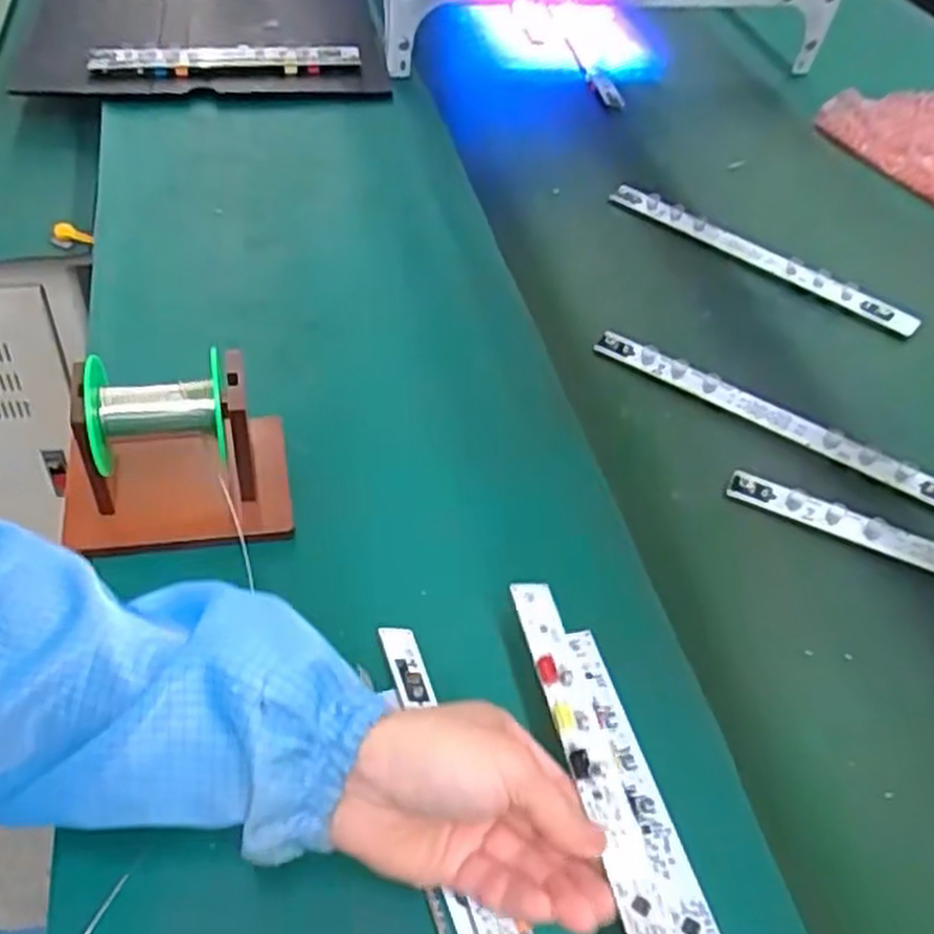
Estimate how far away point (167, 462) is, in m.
0.458
